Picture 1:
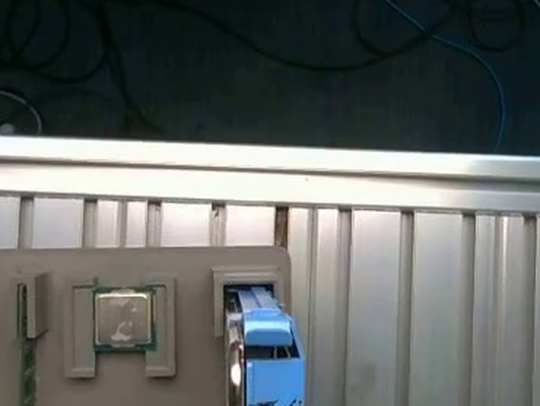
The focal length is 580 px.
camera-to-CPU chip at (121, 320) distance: 333 millimeters
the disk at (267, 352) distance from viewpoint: 202 millimeters
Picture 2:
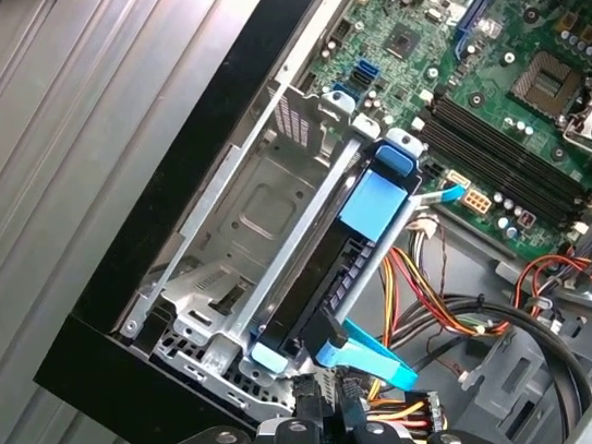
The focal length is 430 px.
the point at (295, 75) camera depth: 189 millimeters
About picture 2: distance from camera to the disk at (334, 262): 199 millimeters
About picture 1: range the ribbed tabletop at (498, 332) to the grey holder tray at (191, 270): 198 millimeters
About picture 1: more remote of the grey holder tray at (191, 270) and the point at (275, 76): the point at (275, 76)
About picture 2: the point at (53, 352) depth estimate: 180 millimeters
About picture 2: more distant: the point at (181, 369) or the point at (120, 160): the point at (120, 160)
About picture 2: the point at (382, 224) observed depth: 195 millimeters
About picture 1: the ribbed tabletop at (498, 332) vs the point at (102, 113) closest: the ribbed tabletop at (498, 332)
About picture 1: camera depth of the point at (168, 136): 1178 millimeters
